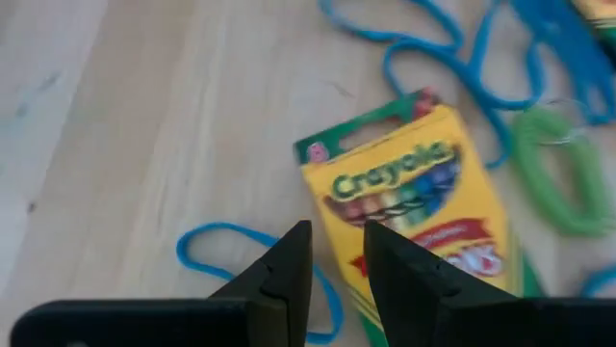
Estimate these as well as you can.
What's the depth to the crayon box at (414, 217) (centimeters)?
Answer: It's roughly 12.4 centimeters from the lens.
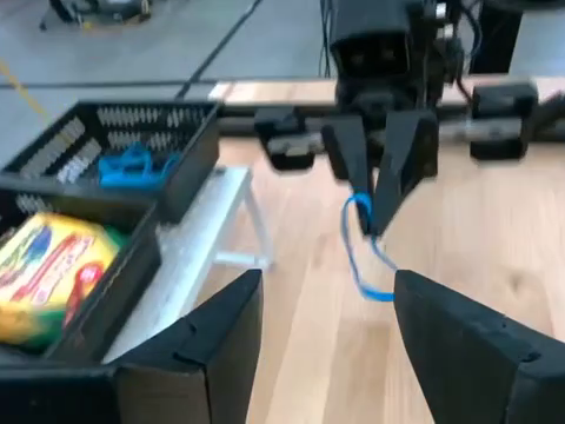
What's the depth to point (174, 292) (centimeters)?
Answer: It's roughly 25.6 centimeters from the lens.
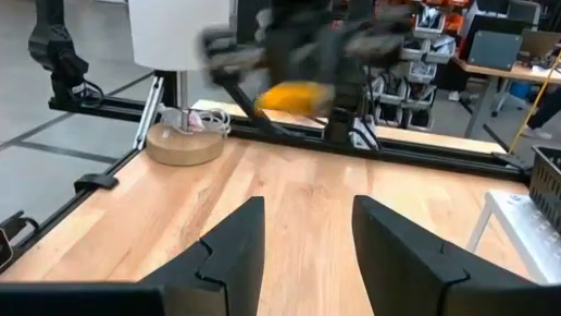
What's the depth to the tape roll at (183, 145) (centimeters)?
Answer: It's roughly 63.3 centimeters from the lens.
